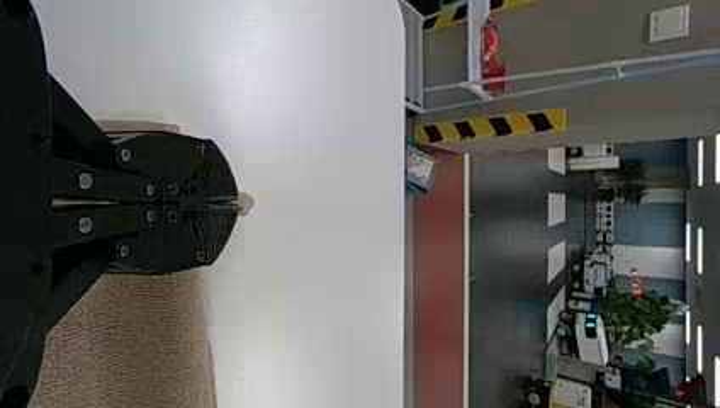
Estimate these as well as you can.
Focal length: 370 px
Estimate how far from the lens point (428, 145) is. Reply in plain English. Looking through the camera, point (428, 145) is about 7.5 feet away.
quick q: point (466, 344) farther from cam than point (675, 213)? No.
How far away from the viewer does the towel sit? Reply in plain English. The towel lies at roughly 0.7 feet from the camera.
